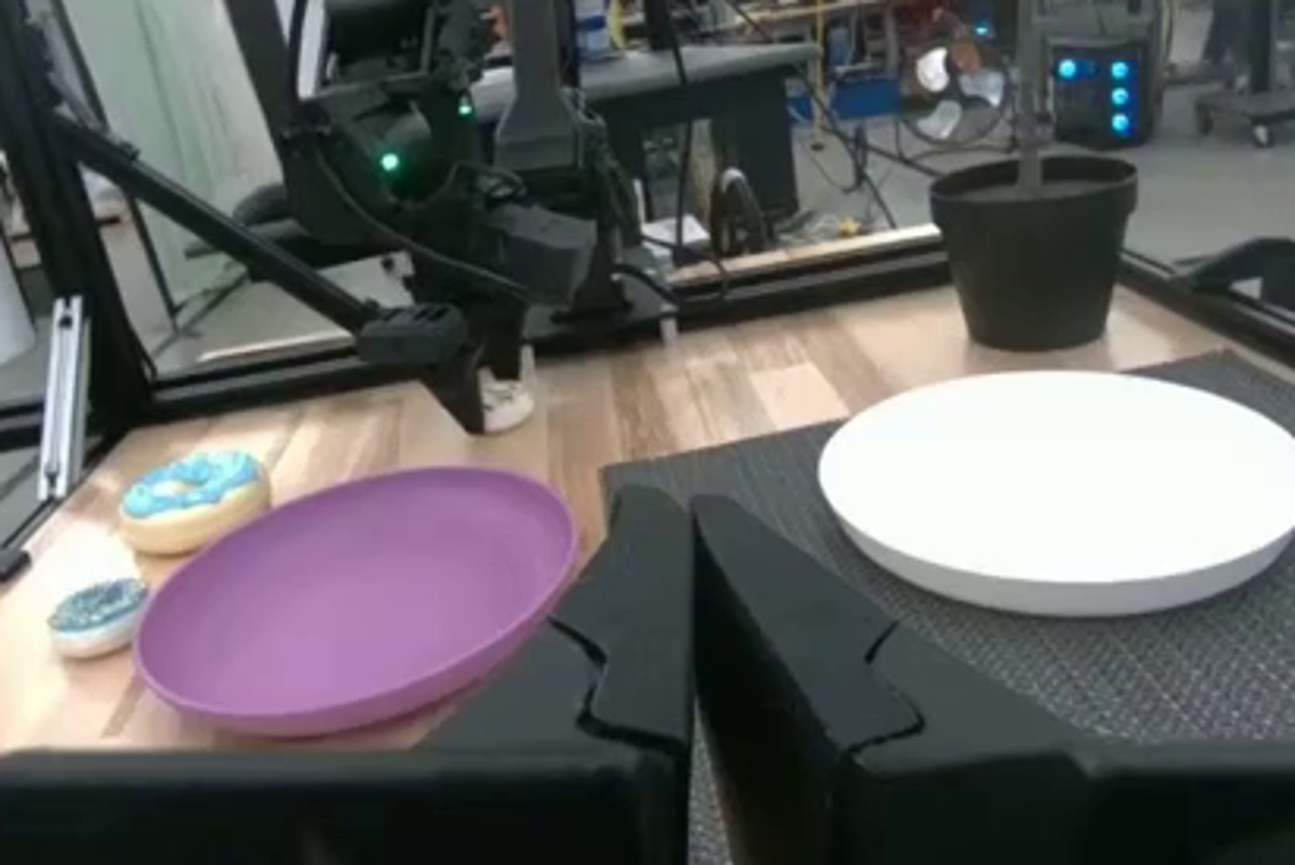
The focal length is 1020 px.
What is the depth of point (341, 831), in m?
0.04
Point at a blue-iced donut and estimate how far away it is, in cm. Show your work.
Position in the image: (202, 492)
Endpoints: (123, 535), (258, 468)
Size in the image = sqrt((258 - 123)**2 + (535 - 468)**2) = 151 px
True size ~ 7.7 cm
Depth = focal length * true size / size in the image = 1020 * 7.7 / 151 = 52.0 cm
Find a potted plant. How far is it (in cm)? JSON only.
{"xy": [1035, 209], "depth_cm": 57.4}
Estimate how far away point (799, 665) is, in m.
0.07
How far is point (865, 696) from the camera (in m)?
0.06
